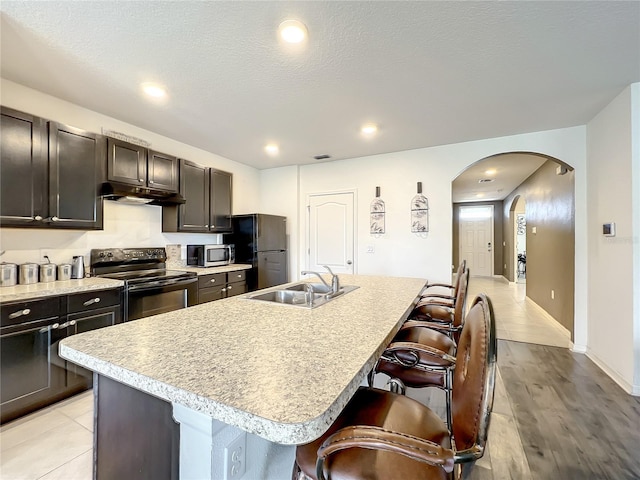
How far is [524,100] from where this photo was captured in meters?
2.58

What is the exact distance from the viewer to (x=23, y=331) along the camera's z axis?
195cm

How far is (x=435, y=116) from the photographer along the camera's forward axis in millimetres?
2928

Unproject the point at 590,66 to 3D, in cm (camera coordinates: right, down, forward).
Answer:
(200, -128, 207)

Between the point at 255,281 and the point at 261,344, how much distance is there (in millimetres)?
3148

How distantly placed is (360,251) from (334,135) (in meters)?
1.81

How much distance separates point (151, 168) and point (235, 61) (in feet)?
5.71

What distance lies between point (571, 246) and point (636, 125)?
60.7 inches

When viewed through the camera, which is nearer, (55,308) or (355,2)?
(355,2)

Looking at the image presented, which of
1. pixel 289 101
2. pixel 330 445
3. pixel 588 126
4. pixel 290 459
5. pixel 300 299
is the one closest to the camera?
pixel 330 445

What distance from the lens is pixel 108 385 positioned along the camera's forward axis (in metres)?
1.08

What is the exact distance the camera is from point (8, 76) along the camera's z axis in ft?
7.30

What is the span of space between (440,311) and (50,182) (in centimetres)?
343

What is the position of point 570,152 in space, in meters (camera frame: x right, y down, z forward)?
(2.90, -1.01, 3.24)

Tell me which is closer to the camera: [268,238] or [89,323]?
[89,323]

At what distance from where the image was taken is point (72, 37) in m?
1.77

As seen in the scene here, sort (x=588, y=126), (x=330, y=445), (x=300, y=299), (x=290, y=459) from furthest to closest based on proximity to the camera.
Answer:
(x=588, y=126) > (x=300, y=299) > (x=290, y=459) > (x=330, y=445)

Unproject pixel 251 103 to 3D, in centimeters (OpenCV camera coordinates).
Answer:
(-65, -129, 264)

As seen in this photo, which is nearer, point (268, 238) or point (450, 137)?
point (450, 137)

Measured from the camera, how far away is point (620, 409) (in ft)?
6.89

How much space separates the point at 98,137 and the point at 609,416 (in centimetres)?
476

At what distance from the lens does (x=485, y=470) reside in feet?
5.16

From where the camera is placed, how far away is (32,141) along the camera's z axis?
2186mm
